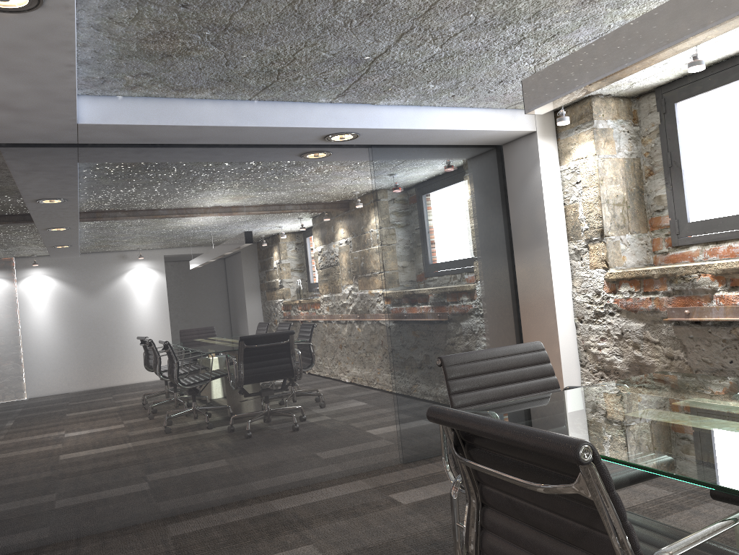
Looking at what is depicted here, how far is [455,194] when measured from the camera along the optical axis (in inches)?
168

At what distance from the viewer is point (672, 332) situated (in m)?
3.46

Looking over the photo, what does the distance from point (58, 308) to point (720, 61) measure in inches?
148

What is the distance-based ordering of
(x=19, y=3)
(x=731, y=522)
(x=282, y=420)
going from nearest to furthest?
(x=731, y=522) < (x=19, y=3) < (x=282, y=420)

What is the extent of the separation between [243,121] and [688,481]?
276 cm

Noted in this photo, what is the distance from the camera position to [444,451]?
2255 mm

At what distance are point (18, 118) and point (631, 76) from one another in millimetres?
3157

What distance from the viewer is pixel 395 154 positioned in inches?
162

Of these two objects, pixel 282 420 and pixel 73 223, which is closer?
pixel 73 223

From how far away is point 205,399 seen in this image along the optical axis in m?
3.55

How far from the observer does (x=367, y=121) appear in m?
3.61

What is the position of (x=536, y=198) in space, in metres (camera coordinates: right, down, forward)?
(1.09, -0.51, 4.16)

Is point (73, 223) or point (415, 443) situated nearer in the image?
point (73, 223)

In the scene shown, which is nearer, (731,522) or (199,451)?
(731,522)

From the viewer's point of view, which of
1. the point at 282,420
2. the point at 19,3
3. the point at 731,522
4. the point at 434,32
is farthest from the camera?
the point at 282,420

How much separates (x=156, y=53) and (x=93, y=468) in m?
2.09

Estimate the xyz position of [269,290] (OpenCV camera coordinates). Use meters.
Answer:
(-0.58, 0.08, 3.74)

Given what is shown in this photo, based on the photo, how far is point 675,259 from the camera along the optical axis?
3845 mm

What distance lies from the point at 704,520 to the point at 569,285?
5.75ft

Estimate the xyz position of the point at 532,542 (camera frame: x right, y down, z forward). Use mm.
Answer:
(320, 519, 1255)

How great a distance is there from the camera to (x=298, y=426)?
3763mm

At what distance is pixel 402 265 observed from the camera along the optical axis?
4080 mm

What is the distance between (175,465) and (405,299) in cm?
167
